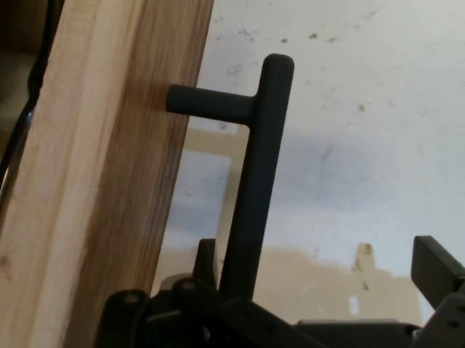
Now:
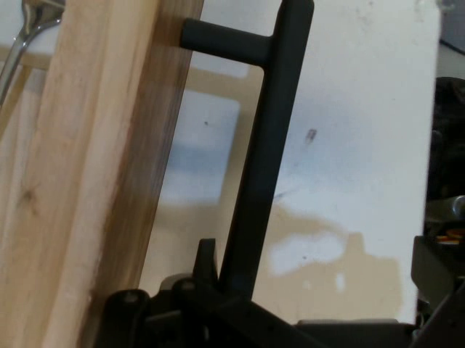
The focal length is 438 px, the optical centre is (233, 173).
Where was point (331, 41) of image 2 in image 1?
out of view
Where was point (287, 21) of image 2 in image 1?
moved
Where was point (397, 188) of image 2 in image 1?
out of view
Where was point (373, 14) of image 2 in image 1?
out of view
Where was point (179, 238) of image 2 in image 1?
out of view
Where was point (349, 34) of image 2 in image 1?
out of view
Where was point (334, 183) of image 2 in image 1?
out of view
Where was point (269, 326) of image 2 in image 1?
on the gripper
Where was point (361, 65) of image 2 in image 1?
out of view
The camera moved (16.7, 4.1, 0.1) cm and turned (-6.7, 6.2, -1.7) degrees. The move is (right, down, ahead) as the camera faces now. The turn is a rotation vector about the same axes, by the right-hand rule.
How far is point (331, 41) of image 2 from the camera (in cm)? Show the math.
In image 1: out of view, so can't triangulate
Depth ≈ 26.8 cm
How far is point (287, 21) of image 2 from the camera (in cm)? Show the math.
In image 1: it moved, so can't triangulate
Depth ≈ 16.5 cm
